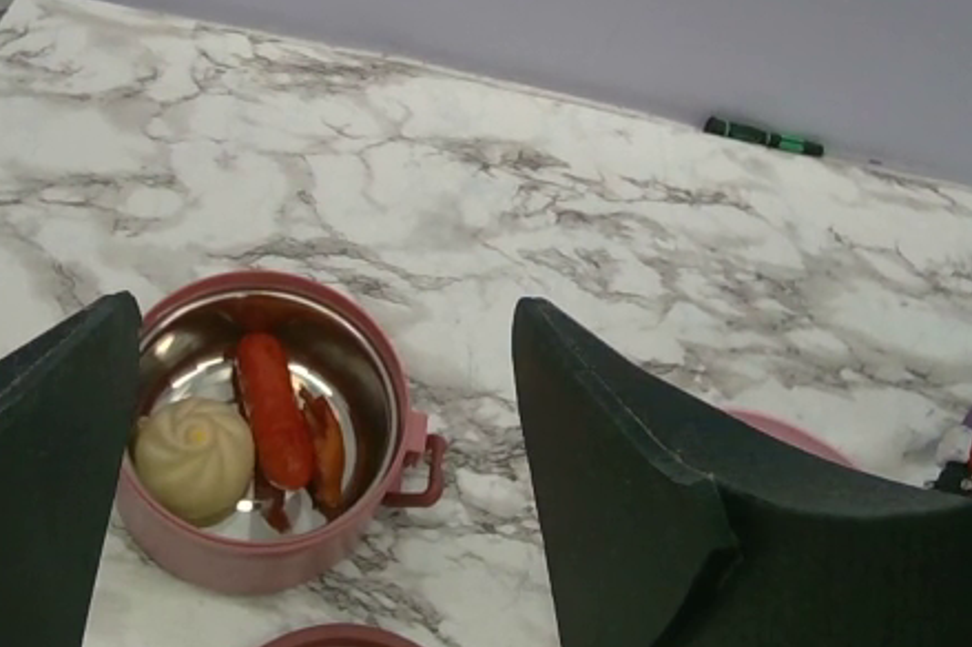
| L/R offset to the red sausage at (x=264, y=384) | 45 mm left |
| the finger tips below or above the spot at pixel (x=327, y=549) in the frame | above |
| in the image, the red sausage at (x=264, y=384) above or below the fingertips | below |
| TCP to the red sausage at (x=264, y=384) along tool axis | 138 mm |
